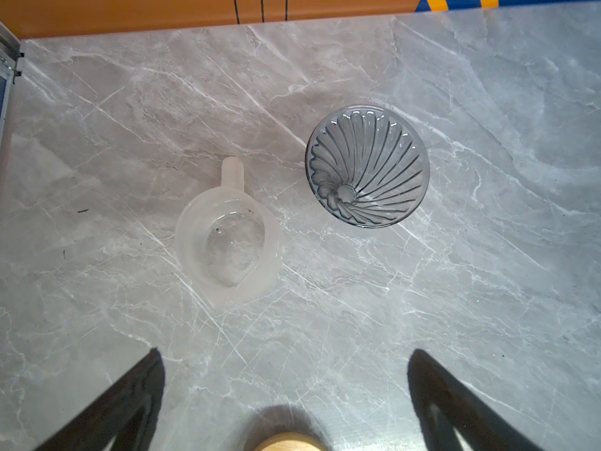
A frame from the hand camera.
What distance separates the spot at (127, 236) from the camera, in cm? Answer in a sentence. The range from the camera to the spot at (127, 236) is 27.7 cm.
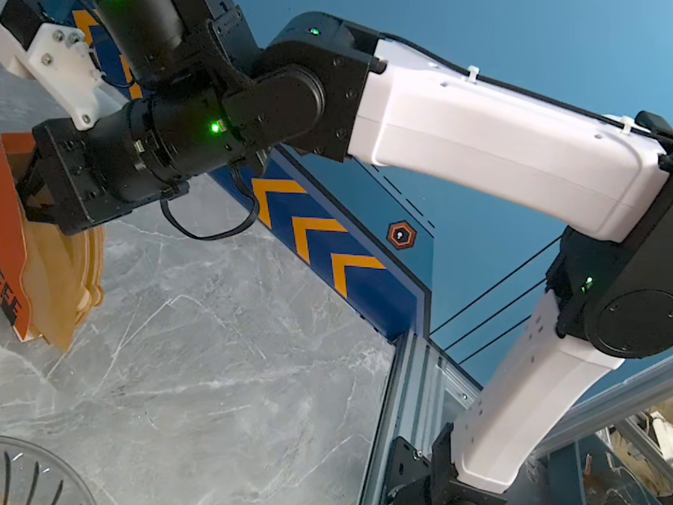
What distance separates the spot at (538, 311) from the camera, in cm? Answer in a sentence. The range from the camera to the spot at (538, 311) is 41.0 cm.
